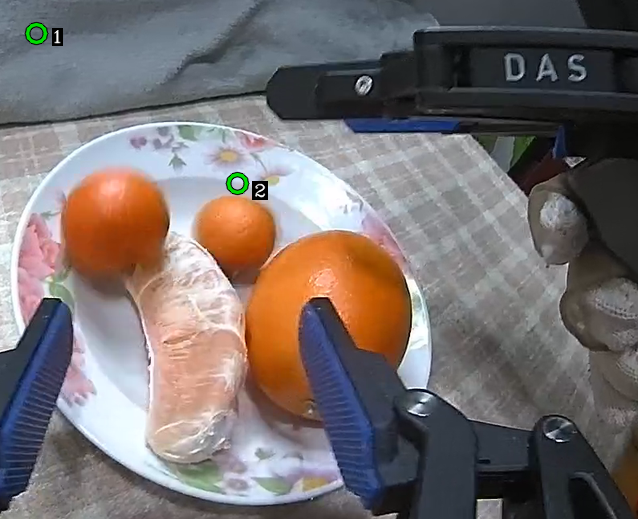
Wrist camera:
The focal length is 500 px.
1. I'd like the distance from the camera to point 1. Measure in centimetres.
21.0 cm
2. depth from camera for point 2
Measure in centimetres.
24.6 cm
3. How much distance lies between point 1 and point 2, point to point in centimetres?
13.7 cm
